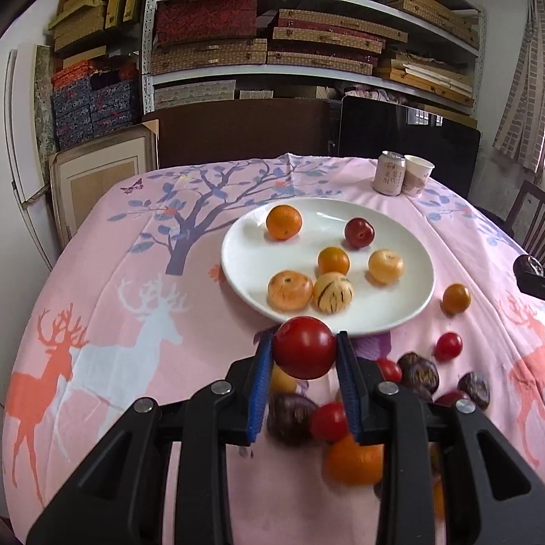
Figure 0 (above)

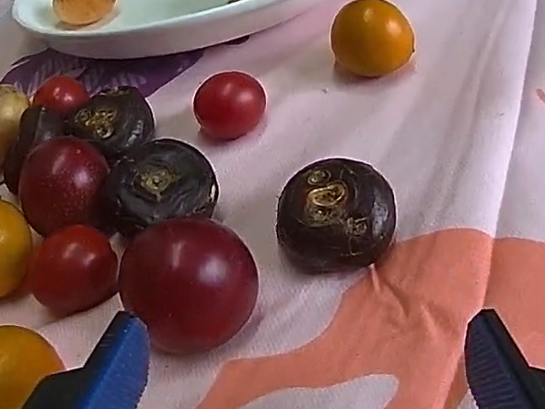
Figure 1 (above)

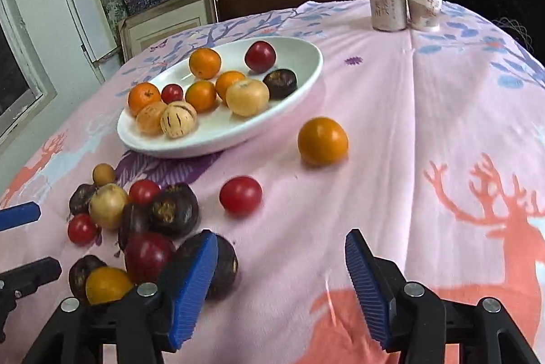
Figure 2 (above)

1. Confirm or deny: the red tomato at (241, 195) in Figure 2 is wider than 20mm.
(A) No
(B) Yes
B
